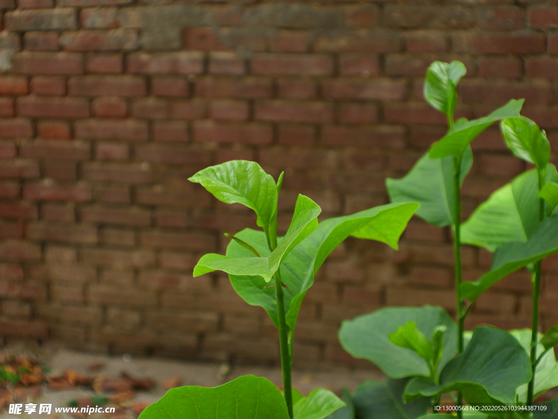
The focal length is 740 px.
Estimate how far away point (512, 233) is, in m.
1.24
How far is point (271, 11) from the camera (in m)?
1.96
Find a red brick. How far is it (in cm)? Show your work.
Location: (505, 92)
Opposite edges: (458, 90), (552, 94)
Span in the image = sqrt((552 - 458)**2 + (94 - 90)**2) = 94 px
Real span ~ 24.0 cm
Depth = focal length * real span / span in the image = 740 * 24.0 / 94 = 188.9 cm
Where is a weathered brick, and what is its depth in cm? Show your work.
Location: (165, 63)
Opposite edges: (126, 64), (203, 63)
Span in the image = sqrt((203 - 126)**2 + (64 - 63)**2) = 77 px
Real span ~ 21.2 cm
Depth = focal length * real span / span in the image = 740 * 21.2 / 77 = 203.7 cm
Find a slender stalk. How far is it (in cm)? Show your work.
Location: (535, 303)
Opposite edges: (530, 403), (541, 174)
Span in the image = sqrt((541 - 530)**2 + (403 - 174)**2) = 229 px
Real span ~ 35.4 cm
Depth = focal length * real span / span in the image = 740 * 35.4 / 229 = 114.4 cm
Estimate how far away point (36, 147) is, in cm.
215.3
